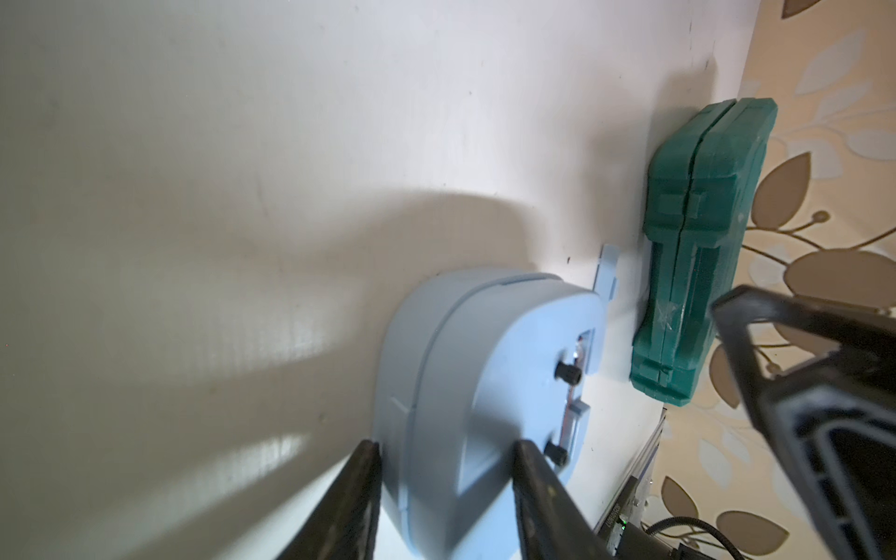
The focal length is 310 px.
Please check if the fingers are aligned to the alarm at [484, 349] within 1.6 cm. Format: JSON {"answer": false}
